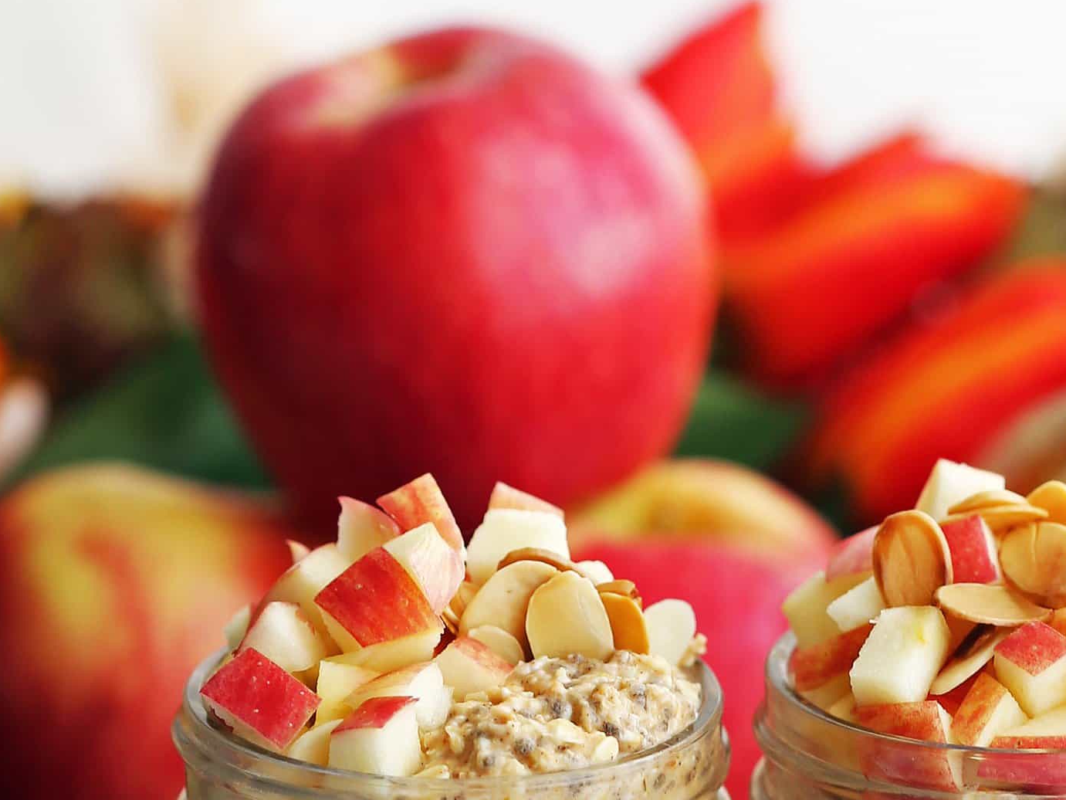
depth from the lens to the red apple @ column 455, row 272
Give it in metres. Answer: 0.776 m
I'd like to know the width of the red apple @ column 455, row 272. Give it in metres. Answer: 0.083 m
